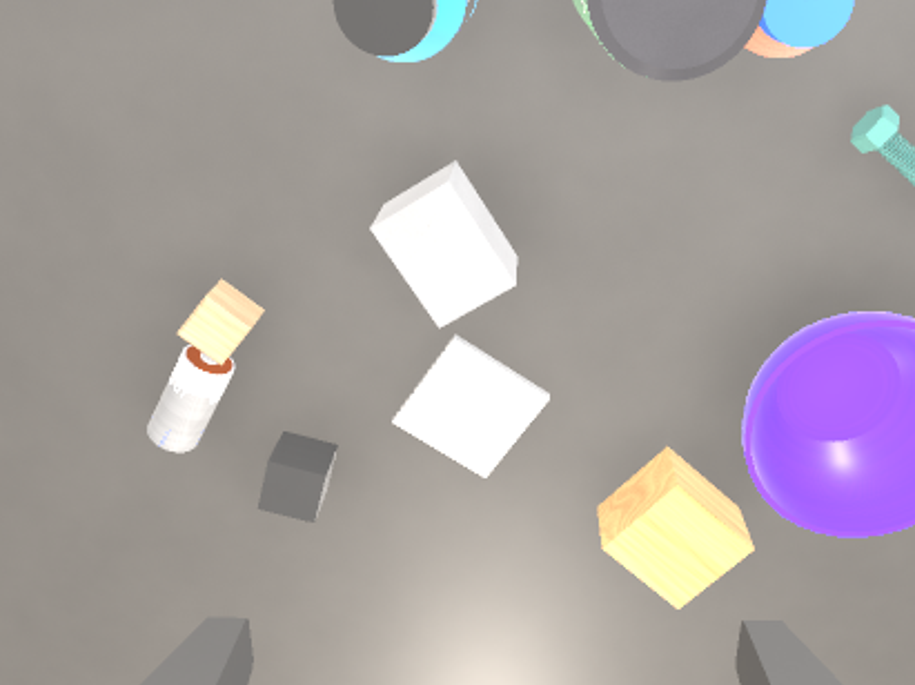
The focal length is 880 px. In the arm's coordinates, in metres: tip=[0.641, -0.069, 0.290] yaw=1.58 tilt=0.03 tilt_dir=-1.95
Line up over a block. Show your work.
Block: at (446, 245)
Spot straight below the gripper: (519, 186)
Offset right in the image ≈ -0.030 m
Offset up in the image ≈ -0.017 m
Image right, in the arm's axes = (cos(yaw), sin(yaw)) = (cos(1.58), sin(1.58)) = (-0.009, 1.000)
Image up, in the arm's axes = (-sin(yaw), cos(yaw)) = (-1.000, -0.009)
Move = offset right × image right + offset up × image up = -0.030 × (-0.009, 1.000) + (-0.017) × (-1.000, -0.009) = (0.017, -0.030) m
New position = tip + move = (0.641, -0.069) + (0.017, -0.030) = (0.658, -0.099) m
Length of the move = √(0.017² + (-0.030)²) = 0.034 m
Lined up already (within 0.02 m)? 0.034 ≥ 0.02, so no
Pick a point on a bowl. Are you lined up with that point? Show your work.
Bowl: at (867, 423)
Spot straight below the gripper: (519, 186)
Offset right in the image ≈ 0.180 m
Offset up in the image ≈ -0.120 m
Image right, in the arm's axes = (cos(yaw), sin(yaw)) = (cos(1.58), sin(1.58)) = (-0.009, 1.000)
Image up, in the arm's axes = (-sin(yaw), cos(yaw)) = (-1.000, -0.009)
Move = offset right × image right + offset up × image up = 0.180 × (-0.009, 1.000) + (-0.120) × (-1.000, -0.009) = (0.118, 0.181) m
New position = tip + move = (0.641, -0.069) + (0.118, 0.181) = (0.759, 0.112) m
Length of the move = √(0.118² + 0.181²) = 0.216 m
Lined up (within 0.02 m)? 0.216 ≥ 0.02, so no
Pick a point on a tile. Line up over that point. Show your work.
Tile: at (470, 405)
Spot straight below the gripper: (519, 186)
Offset right in the image ≈ -0.022 m
Offset up in the image ≈ -0.114 m
Image right, in the arm's axes = (cos(yaw), sin(yaw)) = (cos(1.58), sin(1.58)) = (-0.009, 1.000)
Image up, in the arm's axes = (-sin(yaw), cos(yaw)) = (-1.000, -0.009)
Move = offset right × image right + offset up × image up = -0.022 × (-0.009, 1.000) + (-0.114) × (-1.000, -0.009) = (0.114, -0.021) m
New position = tip + move = (0.641, -0.069) + (0.114, -0.021) = (0.755, -0.090) m
Length of the move = √(0.114² + (-0.021)²) = 0.116 m
Lined up already (within 0.02 m)? 0.116 ≥ 0.02, so no
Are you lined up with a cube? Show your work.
Cube: at (221, 321)
Spot straight below the gripper: (519, 186)
Offset right in the image ≈ -0.138 m
Offset up in the image ≈ -0.061 m
Image right, in the arm's axes = (cos(yaw), sin(yaw)) = (cos(1.58), sin(1.58)) = (-0.009, 1.000)
Image up, in the arm's axes = (-sin(yaw), cos(yaw)) = (-1.000, -0.009)
Move = offset right × image right + offset up × image up = -0.138 × (-0.009, 1.000) + (-0.061) × (-1.000, -0.009) = (0.062, -0.137) m
New position = tip + move = (0.641, -0.069) + (0.062, -0.137) = (0.703, -0.206) m
Length of the move = √(0.062² + (-0.137)²) = 0.150 m
Lined up (within 0.02 m)? 0.150 ≥ 0.02, so no
